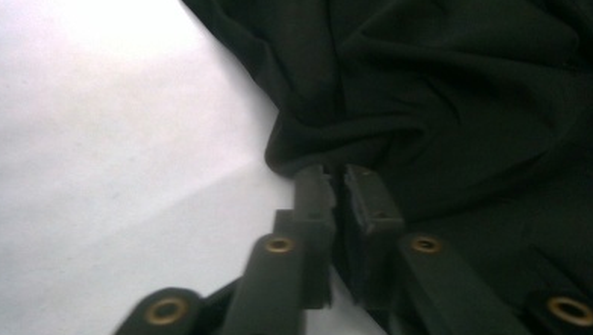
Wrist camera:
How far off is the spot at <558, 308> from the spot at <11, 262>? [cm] 14.3
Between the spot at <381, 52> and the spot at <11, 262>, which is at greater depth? spot at <381, 52>
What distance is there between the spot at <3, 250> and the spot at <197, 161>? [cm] 6.6
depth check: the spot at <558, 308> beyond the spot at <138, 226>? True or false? False
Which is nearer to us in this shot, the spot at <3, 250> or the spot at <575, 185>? spot at <3, 250>
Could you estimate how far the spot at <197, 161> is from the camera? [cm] 13.0
